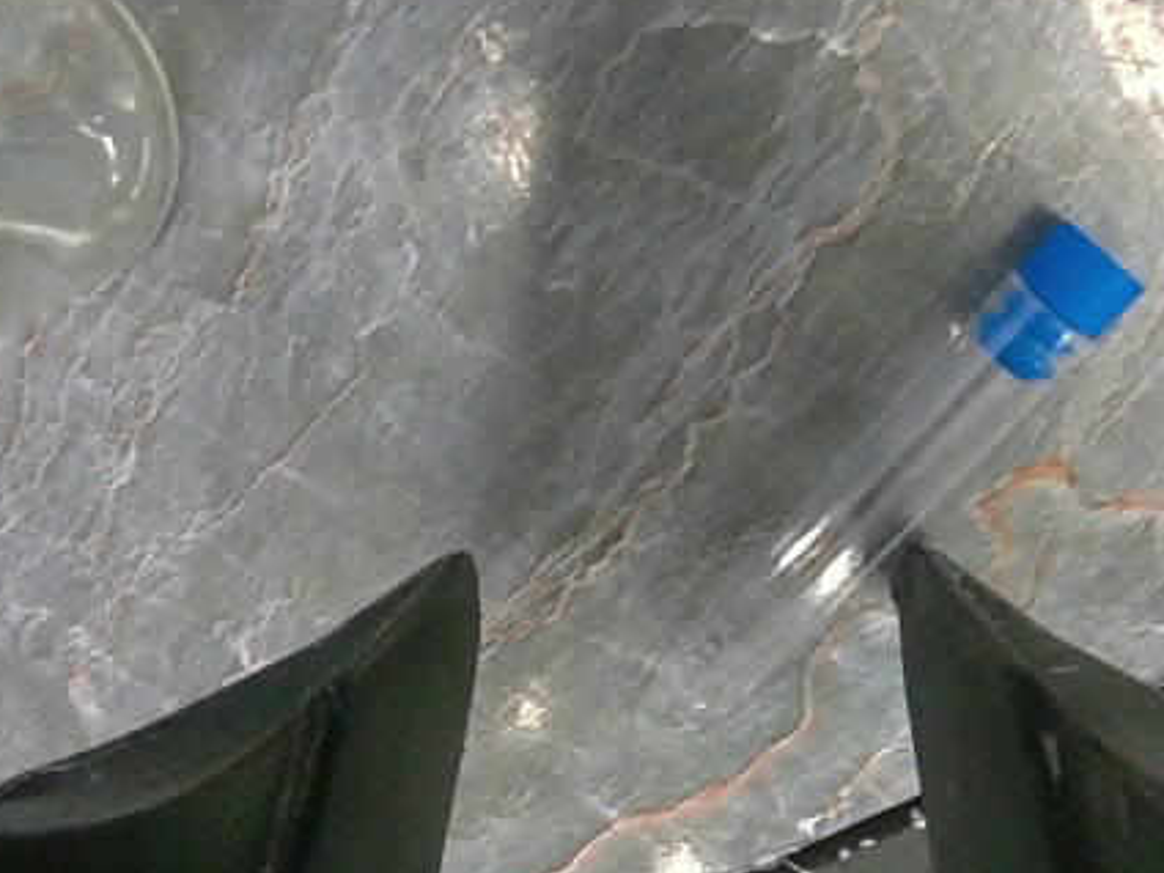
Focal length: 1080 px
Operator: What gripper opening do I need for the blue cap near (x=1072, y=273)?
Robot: 1.3 cm
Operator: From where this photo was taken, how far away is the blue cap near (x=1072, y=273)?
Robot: 12.5 cm
